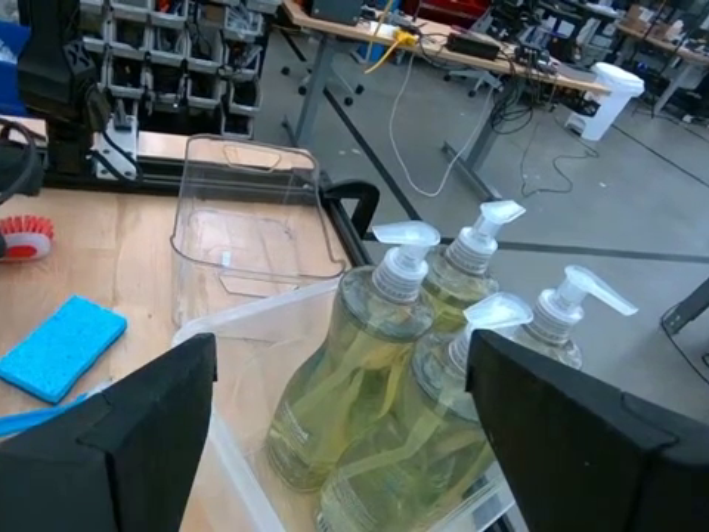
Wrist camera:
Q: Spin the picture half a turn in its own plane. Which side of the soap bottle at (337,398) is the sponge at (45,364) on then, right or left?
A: right
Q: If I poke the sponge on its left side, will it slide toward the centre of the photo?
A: yes
